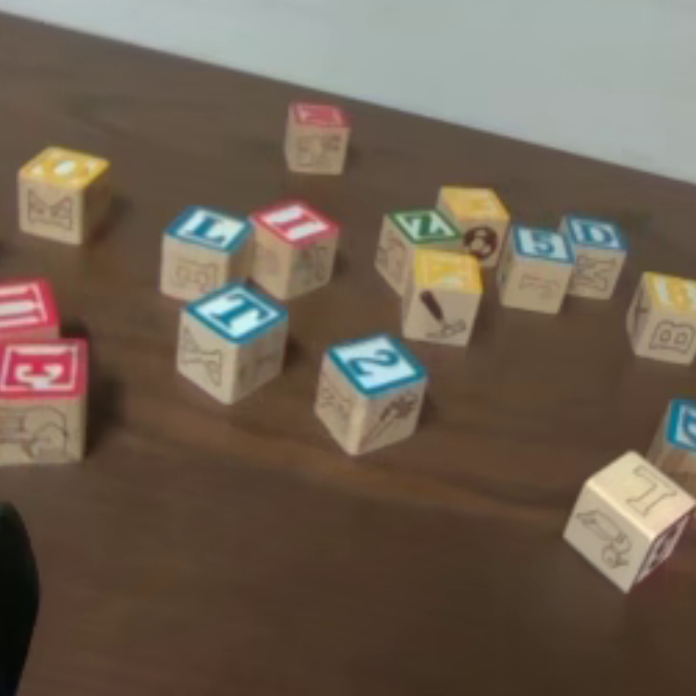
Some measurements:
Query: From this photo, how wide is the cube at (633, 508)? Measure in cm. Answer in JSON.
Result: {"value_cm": 3.9}
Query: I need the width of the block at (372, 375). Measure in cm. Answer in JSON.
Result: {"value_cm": 4.0}
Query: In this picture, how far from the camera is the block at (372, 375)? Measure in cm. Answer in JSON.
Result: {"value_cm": 33.3}
